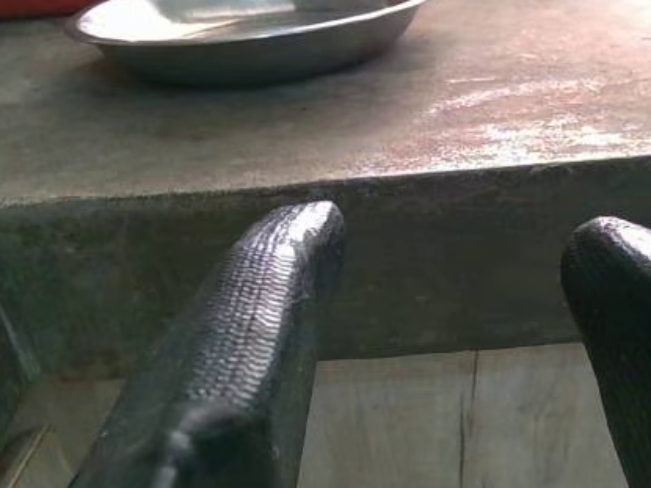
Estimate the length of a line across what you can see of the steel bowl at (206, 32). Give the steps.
Actual size ≈ 14.5 cm
Edge pixels: (88, 43), (414, 13)
Size in the image = √((414 − 88)² + (43 − 13)²) = 327 px
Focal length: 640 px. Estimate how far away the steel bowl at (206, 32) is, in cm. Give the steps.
Depth = focal length × actual size ÷ size in the image = 640 × 14.5 ÷ 327 = 28.4 cm
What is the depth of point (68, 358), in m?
0.232
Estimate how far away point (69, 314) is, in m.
0.222
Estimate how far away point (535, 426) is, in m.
0.298
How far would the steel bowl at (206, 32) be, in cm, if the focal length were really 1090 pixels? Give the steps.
Depth = focal length × actual size ÷ size in the image = 1090 × 14.5 ÷ 327 = 48.3 cm
